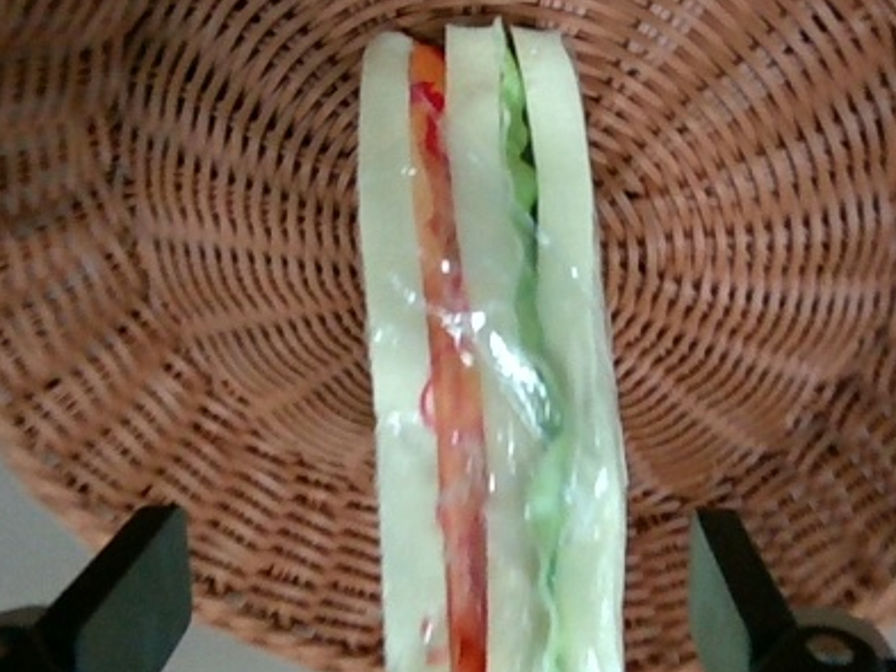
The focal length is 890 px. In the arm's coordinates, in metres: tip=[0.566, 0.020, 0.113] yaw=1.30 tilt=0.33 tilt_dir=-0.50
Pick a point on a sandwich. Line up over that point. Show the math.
Sandwich: pixel (498, 433)
Going straight down, the gripper lands at: (453, 487)
Offset right in the picture ≈ 0.009 m
Offset up in the picture ≈ 0.006 m
Picture right, in the arm's axes = (cos(yaw), sin(yaw)) = (cos(1.30), sin(1.30)) = (0.267, 0.964)
Picture up, in the arm's axes = (-sin(yaw), cos(yaw)) = (-0.964, 0.267)
Move = offset right * picture right + offset up * picture up = 0.009 * (0.267, 0.964) + 0.006 * (-0.964, 0.267) = (-0.003, 0.010) m
Goal = tip + move = (0.566, 0.020) + (-0.003, 0.010) = (0.563, 0.030) m
Distance to move = sqrt((-0.003)^2 + 0.010^2) = 0.010 m
Lined up already (within 0.02 m)? 0.010 < 0.02, so yes
